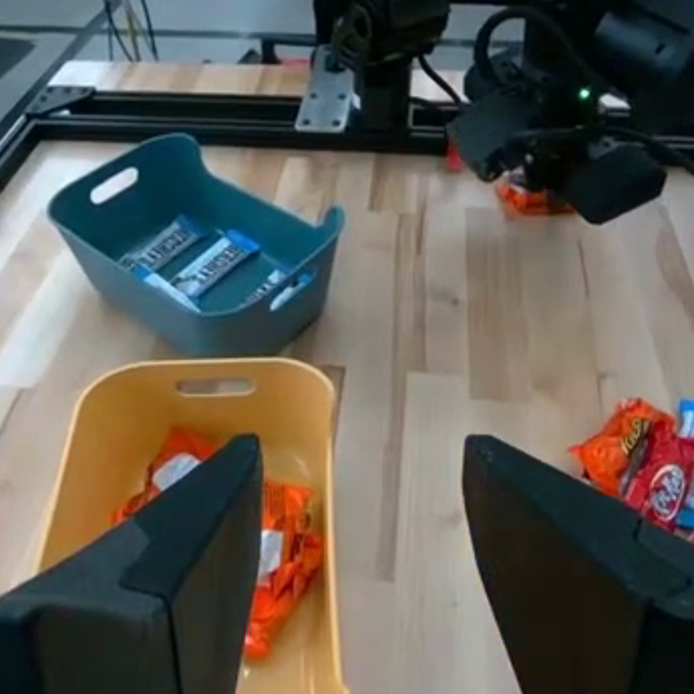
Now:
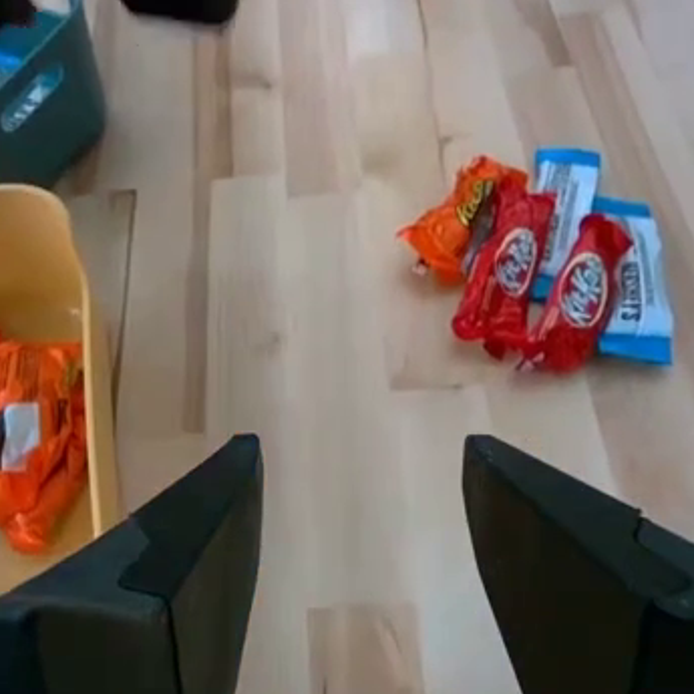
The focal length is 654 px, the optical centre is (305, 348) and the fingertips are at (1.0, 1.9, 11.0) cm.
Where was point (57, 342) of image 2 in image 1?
[293, 485]
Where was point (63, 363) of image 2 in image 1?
[300, 503]
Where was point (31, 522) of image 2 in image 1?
[263, 630]
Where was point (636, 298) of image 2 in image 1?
out of view
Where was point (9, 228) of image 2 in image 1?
[275, 390]
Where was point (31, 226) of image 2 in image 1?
[295, 392]
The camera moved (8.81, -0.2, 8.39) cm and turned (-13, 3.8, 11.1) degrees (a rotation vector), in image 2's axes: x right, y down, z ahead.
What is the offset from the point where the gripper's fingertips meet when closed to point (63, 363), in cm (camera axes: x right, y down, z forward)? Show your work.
Match in image 1: (300, 503)
Lens distortion: small
Corrected for the turn = (300, 503) rotated by (13, -3.8, -11.1) degrees = (272, 355)
Shift in x = 272 − 63 = 209 px
Pixels from centre = 272 − 305 = -33 px
Depth = (focal length × move right − pixels from centre × move ahead) / shift = (654 × 8.81 − (-33) × 8.39) / 209 = (5761.74 − (-276.87)) / 209 = 6038.61 / 209 = 28.9 cm
Right of the camera = (x − centre x) × depth / focal length = (63 − 305) × 28.9 / 654 = -10.7 cm
Down from the camera = (y − centre y) × depth / focal length = (363 − 348) × 28.9 / 654 = 0.7 cm
From the fingertips = (right, down, depth) − fingertips = (-10.7, 0.7, 28.9) − (1.0, 1.9, 11.0) = (-11.7, -1.2, 17.9) cm
If I closed now, would that point be between the fingertips? no
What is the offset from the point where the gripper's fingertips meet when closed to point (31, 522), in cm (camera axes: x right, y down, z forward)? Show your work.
Match in image 1: (263, 630)
Lens distortion: small
Corrected for the turn = (263, 630) rotated by (13, -3.8, -11.1) degrees = (262, 475)
Shift in x = 262 − 31 = 231 px
Pixels from centre = 262 − 305 = -43 px
Depth = (focal length × move right − pixels from centre × move ahead) / shift = (654 × 8.81 − (-43) × 8.39) / 231 = (5761.74 − (-360.77)) / 231 = 6122.51 / 231 = 26.5 cm
Right of the camera = (x − centre x) × depth / focal length = (31 − 305) × 26.5 / 654 = -11.1 cm
Down from the camera = (y − centre y) × depth / focal length = (522 − 348) × 26.5 / 654 = 7.1 cm
From the fingertips = (right, down, depth) − fingertips = (-11.1, 7.1, 26.5) − (1.0, 1.9, 11.0) = (-12.1, 5.2, 15.5) cm
If I closed now, would that point be between the fingertips? no
